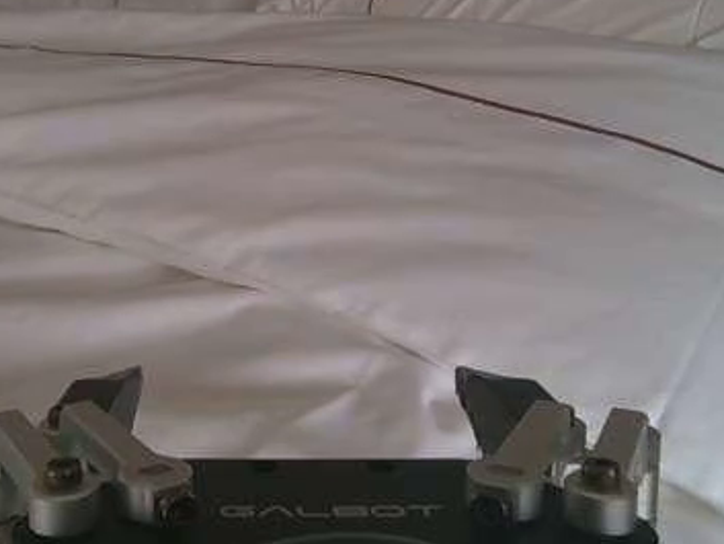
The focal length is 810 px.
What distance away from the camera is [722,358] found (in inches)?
15.51

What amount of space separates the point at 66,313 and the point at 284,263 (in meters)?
0.156

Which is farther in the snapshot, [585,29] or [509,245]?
[585,29]

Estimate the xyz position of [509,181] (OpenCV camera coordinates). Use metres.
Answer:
(0.083, -0.052, 0.469)

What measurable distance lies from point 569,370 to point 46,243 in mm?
399

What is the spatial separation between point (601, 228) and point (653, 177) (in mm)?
50

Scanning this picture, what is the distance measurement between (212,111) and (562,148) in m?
0.238

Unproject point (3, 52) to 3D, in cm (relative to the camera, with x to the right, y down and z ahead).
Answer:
(-35.9, -21.9, 75.4)

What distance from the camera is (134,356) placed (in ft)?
1.560

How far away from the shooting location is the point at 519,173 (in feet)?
1.554

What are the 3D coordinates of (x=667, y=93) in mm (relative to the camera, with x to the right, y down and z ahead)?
(188, -111, 514)

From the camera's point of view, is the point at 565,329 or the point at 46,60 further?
the point at 46,60

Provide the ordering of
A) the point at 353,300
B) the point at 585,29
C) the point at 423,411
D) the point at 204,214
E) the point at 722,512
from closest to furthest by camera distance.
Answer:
the point at 722,512, the point at 423,411, the point at 353,300, the point at 204,214, the point at 585,29

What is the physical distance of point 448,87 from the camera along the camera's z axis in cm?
53.4

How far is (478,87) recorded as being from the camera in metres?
0.531

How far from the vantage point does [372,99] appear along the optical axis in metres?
0.530

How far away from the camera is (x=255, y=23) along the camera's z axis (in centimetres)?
68.4

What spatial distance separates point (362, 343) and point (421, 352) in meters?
0.033

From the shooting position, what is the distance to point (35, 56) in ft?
2.366

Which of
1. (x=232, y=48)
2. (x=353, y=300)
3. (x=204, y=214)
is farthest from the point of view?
(x=232, y=48)

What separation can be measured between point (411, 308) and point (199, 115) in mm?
229

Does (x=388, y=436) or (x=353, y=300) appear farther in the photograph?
(x=353, y=300)

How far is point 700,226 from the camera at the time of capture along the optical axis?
440mm
